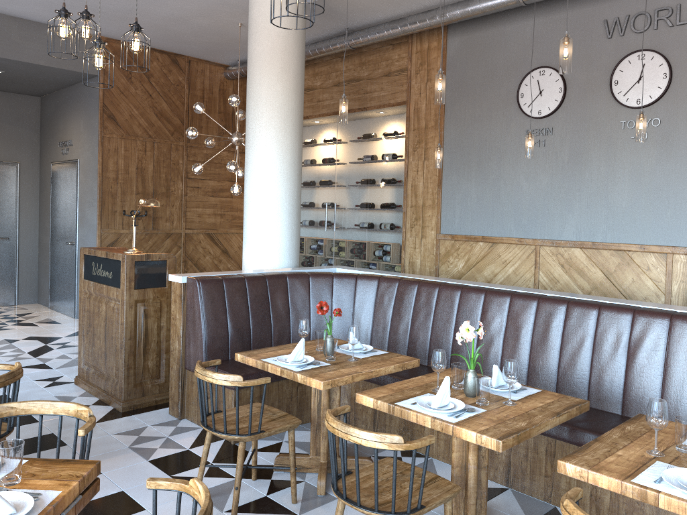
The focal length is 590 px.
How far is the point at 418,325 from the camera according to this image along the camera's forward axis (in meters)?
4.81

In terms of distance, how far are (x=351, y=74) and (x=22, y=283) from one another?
655 cm

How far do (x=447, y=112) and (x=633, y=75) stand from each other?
2210 millimetres

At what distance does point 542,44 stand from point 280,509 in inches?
212

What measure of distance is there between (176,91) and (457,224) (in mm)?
4841

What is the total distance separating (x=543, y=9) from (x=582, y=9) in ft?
1.45

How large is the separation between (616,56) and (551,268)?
224 cm

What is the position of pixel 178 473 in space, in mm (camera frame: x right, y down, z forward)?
(-1055, 1538, 3793)

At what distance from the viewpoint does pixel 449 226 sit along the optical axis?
7.35 metres

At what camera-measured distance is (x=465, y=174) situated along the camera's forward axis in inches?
283

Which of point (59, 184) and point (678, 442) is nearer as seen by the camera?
point (678, 442)

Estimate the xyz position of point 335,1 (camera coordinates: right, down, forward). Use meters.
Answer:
(-0.09, -2.60, 6.69)

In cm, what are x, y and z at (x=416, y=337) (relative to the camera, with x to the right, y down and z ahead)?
(59, 85, 481)

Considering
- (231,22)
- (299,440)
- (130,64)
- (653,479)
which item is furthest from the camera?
(130,64)

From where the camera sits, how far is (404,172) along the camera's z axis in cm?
783

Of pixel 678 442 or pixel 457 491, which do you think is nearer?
pixel 678 442

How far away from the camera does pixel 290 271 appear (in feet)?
18.0

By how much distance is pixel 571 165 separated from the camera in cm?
624

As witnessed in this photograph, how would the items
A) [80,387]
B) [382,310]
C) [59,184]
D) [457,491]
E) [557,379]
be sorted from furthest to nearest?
[59,184], [80,387], [382,310], [557,379], [457,491]

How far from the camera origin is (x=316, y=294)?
5266 mm

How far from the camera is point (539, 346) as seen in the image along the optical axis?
13.3ft

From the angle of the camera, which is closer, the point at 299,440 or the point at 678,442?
the point at 678,442

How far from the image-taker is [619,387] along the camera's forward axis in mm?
3660
